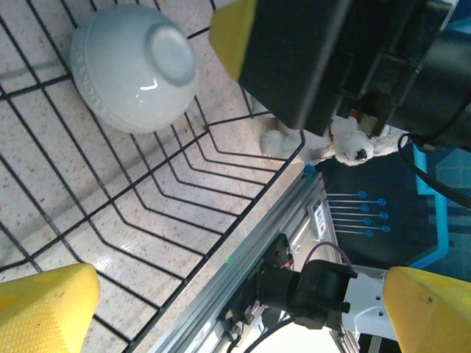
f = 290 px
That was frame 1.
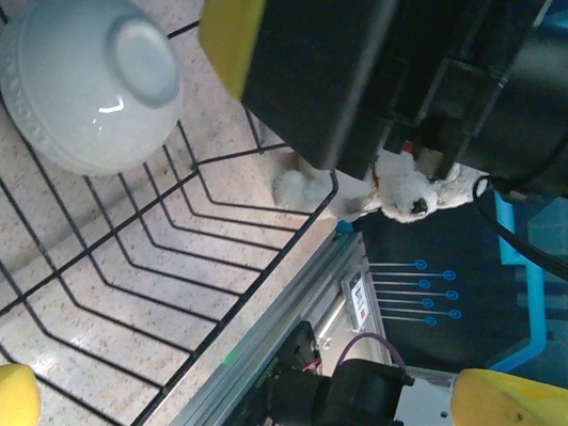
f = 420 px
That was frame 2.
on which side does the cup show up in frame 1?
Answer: left
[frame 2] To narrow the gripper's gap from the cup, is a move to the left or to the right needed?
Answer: left
